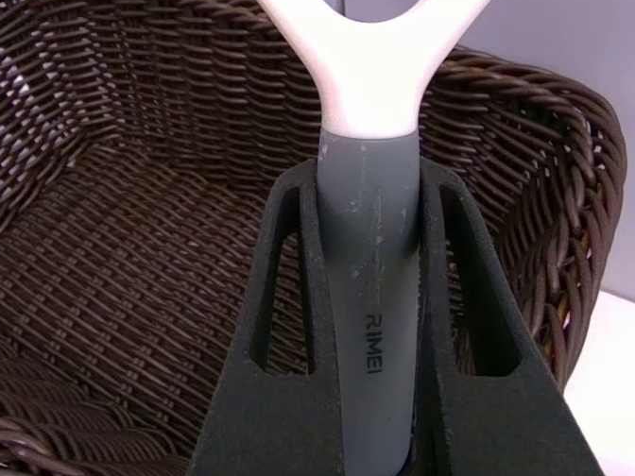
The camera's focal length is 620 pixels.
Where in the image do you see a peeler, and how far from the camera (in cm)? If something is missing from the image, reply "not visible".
(370, 83), 10.5 cm

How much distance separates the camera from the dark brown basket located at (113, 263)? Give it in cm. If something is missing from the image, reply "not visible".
29.8

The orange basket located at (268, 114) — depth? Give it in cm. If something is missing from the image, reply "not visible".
not visible

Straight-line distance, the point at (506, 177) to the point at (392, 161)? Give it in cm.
14.6

